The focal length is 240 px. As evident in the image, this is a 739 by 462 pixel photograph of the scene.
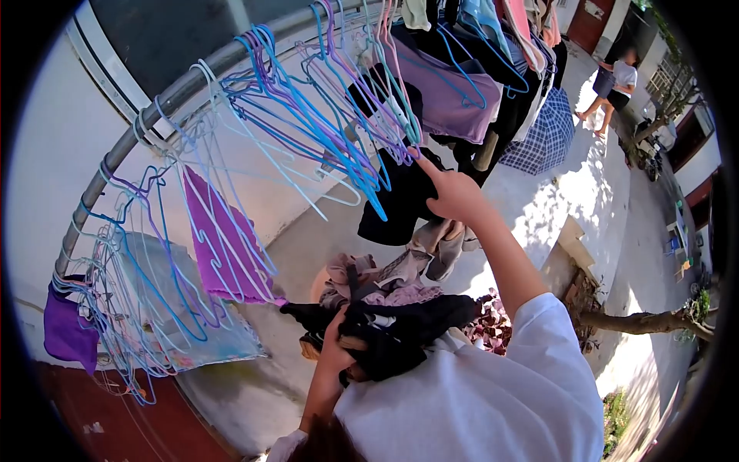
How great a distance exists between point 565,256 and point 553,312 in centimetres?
210.7

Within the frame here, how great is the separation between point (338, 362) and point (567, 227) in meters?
2.217

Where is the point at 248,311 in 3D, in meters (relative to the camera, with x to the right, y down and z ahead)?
(-0.743, 0.521, 1.296)

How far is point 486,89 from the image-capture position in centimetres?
38.0

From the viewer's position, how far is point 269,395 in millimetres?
1053

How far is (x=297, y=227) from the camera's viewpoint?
143.8 centimetres

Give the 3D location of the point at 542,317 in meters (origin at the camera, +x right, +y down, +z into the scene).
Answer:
(0.264, 0.132, 0.262)

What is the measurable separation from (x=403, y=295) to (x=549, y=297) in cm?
27.6

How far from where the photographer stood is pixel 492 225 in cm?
31.0

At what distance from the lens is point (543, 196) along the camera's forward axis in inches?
55.12

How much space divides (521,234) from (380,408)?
1525 mm

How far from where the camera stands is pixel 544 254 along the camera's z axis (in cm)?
129.7

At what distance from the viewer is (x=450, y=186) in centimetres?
34.5

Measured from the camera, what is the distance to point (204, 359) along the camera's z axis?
339mm

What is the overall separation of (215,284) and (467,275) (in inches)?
51.62

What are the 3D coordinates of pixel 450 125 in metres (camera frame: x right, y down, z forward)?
(0.214, -0.259, 0.530)

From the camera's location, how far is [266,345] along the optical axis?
1219 mm

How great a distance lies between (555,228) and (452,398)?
5.643 feet
